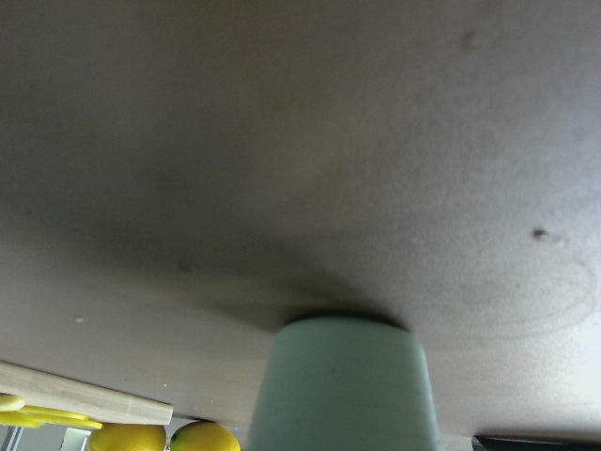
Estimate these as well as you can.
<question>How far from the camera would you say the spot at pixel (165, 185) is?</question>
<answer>3.7 inches.</answer>
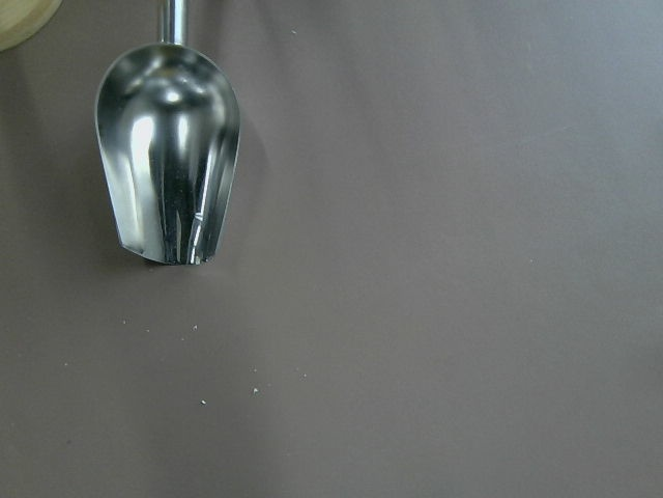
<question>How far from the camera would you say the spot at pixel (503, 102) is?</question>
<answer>13.6 inches.</answer>
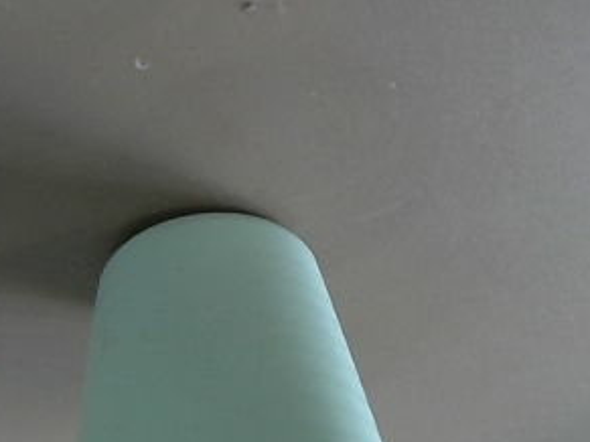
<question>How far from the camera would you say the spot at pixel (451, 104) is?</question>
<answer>8.4 inches.</answer>
